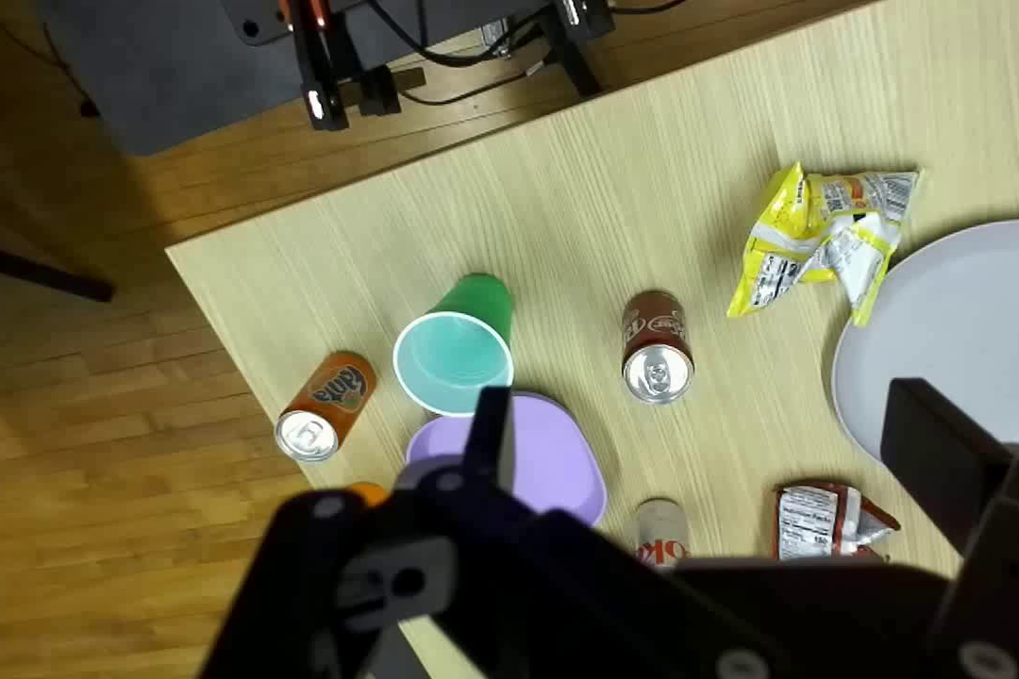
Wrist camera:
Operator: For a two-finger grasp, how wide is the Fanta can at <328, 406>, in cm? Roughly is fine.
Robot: roughly 5 cm
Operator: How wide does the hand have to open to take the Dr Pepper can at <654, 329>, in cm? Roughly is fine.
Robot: 5 cm or so.
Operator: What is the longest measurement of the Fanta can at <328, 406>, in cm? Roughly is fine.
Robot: Roughly 11 cm.
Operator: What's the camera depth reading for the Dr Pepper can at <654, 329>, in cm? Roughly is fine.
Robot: I'd say 55 cm.
